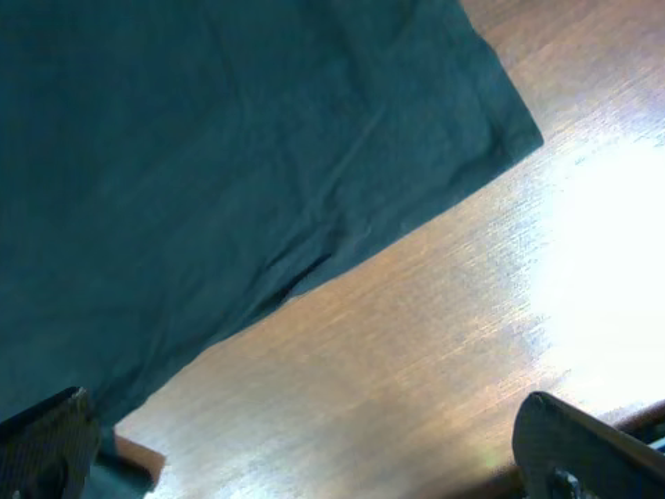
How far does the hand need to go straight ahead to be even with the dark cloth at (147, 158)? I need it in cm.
28.7cm
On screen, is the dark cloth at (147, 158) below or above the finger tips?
above
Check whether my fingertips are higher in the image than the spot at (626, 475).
yes
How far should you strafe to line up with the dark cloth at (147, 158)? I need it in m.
0.129m to the left
